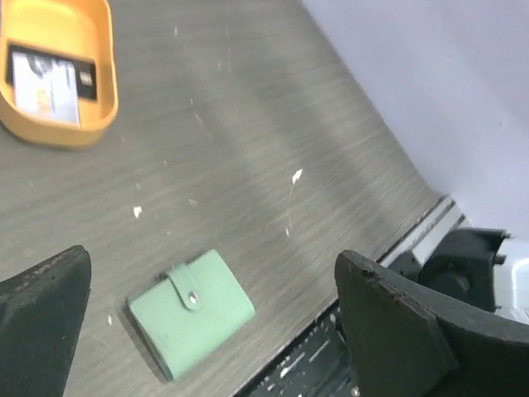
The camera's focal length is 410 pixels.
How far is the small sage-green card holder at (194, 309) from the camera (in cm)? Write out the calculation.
Physical size ~ 7.8 cm
Edge pixels: (165, 278), (216, 348)
Apparent size = sqrt((216 - 165)**2 + (348 - 278)**2) = 87 px
Depth = focal length * physical size / apparent size = 410 * 7.8 / 87 = 36.8 cm
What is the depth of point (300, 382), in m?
0.406
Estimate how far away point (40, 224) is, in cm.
34.1
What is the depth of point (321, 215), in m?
0.523
